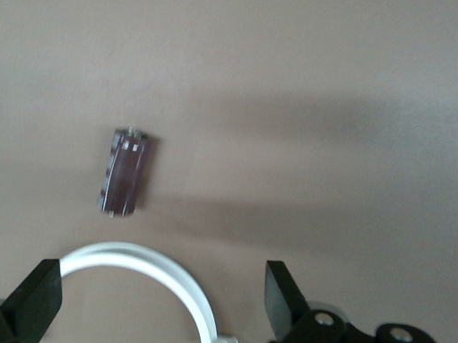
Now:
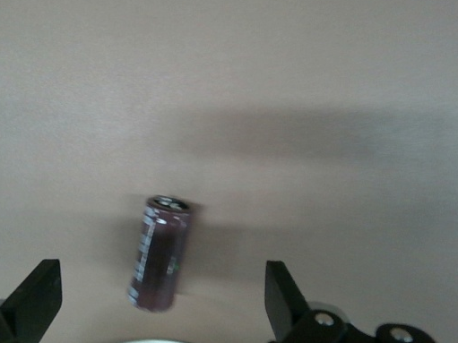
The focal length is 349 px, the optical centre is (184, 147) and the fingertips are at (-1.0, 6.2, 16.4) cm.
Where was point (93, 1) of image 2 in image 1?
out of view
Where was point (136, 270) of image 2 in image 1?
[103, 183]
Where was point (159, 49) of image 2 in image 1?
[134, 8]
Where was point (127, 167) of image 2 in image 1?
[103, 104]
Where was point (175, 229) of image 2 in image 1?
[135, 153]
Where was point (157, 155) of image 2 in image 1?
[128, 97]
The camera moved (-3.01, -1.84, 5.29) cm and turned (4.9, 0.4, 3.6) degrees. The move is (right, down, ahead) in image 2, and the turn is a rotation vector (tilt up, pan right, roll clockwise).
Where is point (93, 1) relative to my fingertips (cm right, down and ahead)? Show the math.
Same point in image 1: out of view, so can't triangulate
Depth by eye ≈ 21.9 cm
Right of the camera ≈ -5.8 cm
Down from the camera ≈ -9.3 cm
Offset = (right, down, depth) − fingertips = (-5.8, -9.3, 21.9) − (-1.0, 6.2, 16.4) = (-4.8, -15.5, 5.5) cm
Between the fingers? no
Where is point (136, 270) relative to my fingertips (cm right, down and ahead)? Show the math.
Same point in image 1: (103, 183)
Lens distortion: small
Without the rotation = (103, 183) rotated by (-4.9, -0.4, -3.6) degrees = (103, 219)
Parallax in y = 219 − 270 = -51 px
Pixels from centre = 219 − 147 = 72 px
Depth = (focal length × move down − pixels from centre × move ahead) / parallax = (349 × (-1.84) − 72 × 5.29) / (-51) = (-642.16 − 380.88) / (-51) = -1023.04 / (-51) = 20.1 cm
Right of the camera = (x − centre x) × depth / focal length = (136 − 184) × 20.1 / 349 = -2.8 cm
Down from the camera = (y − centre y) × depth / focal length = (270 − 147) × 20.1 / 349 = 7.1 cm
Offset = (right, down, depth) − fingertips = (-2.8, 7.1, 20.1) − (-1.0, 6.2, 16.4) = (-1.8, 0.9, 3.7) cm
Between the fingers? no
